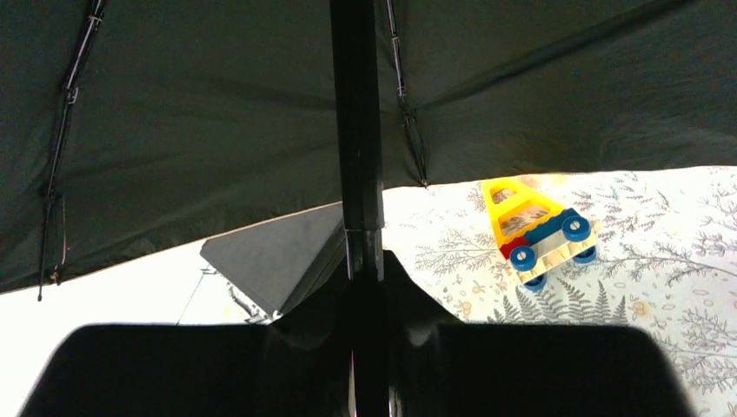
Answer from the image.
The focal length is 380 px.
Prompt: Pixel x=340, y=313 and pixel x=128, y=278: which one is nearer to the camera?
Response: Closer: pixel x=340, y=313

Prompt: How far back from the lens is pixel x=704, y=301 in centimeters?
Response: Roughly 36.2 centimeters.

Prompt: When you look at this photo, can you tell me which of the two, pixel x=655, y=201 or pixel x=463, y=241, is positioned farther away from the camera that took it?
Response: Pixel x=463, y=241 is farther.

Prompt: What's the distance from my viewpoint to pixel x=529, y=321 in centimeters?
Response: Estimated at 42.9 centimeters.

Prompt: How far away from the viewer does pixel x=335, y=261 sit in centimeters?
Response: Estimated at 57.4 centimeters.

